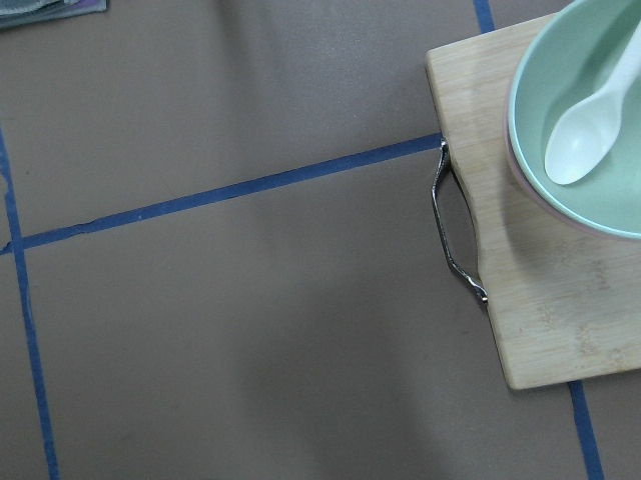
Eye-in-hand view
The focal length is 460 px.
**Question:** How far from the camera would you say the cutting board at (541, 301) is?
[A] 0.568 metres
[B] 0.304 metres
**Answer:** B

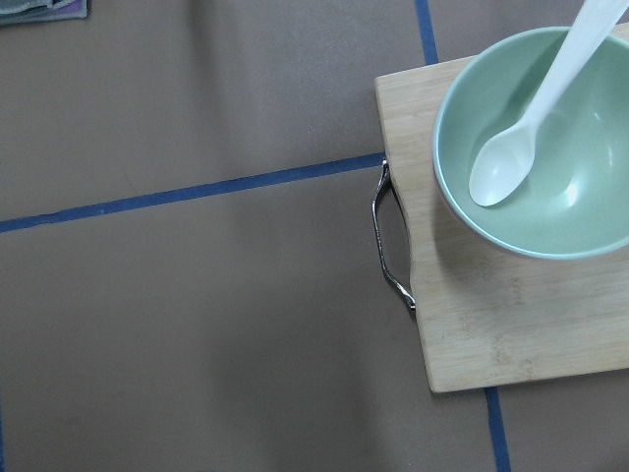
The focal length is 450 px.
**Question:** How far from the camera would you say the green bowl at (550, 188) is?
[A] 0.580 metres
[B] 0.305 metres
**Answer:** B

